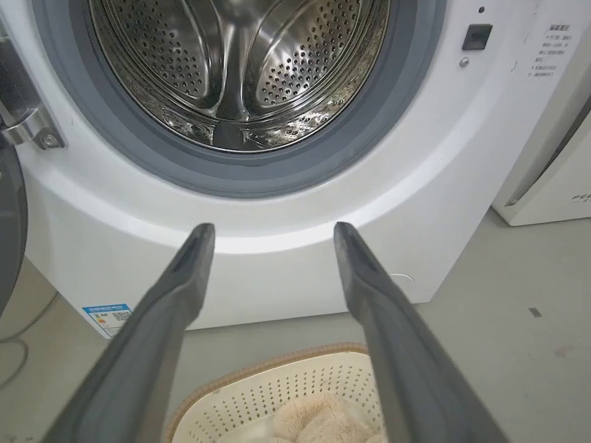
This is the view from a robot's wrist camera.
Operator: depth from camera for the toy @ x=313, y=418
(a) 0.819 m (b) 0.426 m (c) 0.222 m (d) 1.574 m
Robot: (b) 0.426 m
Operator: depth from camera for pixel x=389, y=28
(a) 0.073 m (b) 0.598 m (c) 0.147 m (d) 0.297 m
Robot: (d) 0.297 m
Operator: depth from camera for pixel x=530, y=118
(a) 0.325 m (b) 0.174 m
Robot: (a) 0.325 m
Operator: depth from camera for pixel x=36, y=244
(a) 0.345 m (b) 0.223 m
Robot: (a) 0.345 m
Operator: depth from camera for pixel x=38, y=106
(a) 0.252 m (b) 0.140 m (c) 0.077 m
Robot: (a) 0.252 m
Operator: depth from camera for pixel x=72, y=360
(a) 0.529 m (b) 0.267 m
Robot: (a) 0.529 m
